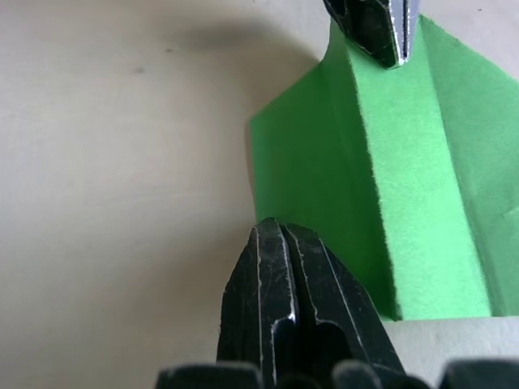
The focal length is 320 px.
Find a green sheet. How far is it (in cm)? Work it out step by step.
Pixel: (366, 150)
Edges: (385, 70), (385, 315)
Size in the image = 315 - 70 = 245 px
Actual size ≈ 7.7 cm
Distance from the camera = focal length · actual size / size in the image = 320 · 7.7 / 245 = 10.1 cm
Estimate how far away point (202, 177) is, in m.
0.11
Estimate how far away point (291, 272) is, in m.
0.07
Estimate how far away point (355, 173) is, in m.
0.10
